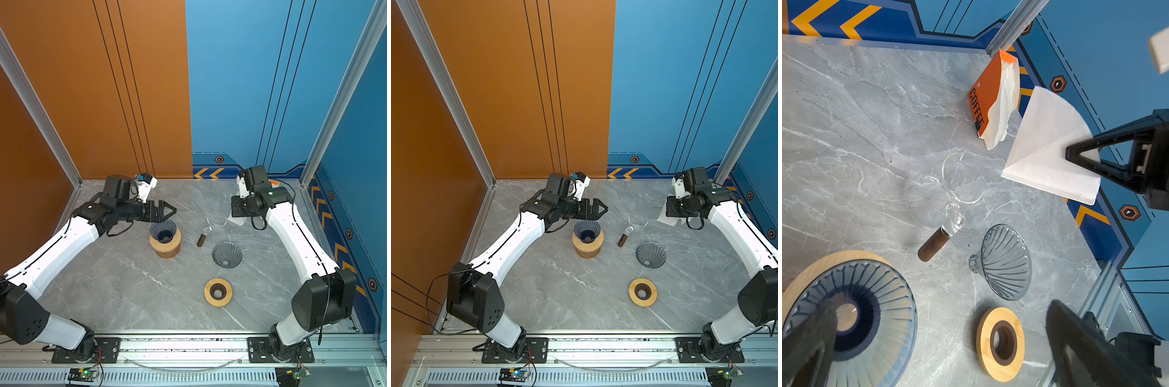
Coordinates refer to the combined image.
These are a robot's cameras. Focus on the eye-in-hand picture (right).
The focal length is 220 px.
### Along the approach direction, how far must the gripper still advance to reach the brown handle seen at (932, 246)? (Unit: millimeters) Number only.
184

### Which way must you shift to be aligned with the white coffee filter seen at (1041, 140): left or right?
right

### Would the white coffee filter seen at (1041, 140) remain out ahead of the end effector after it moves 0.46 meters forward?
no

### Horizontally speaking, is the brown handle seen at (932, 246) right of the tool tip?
no

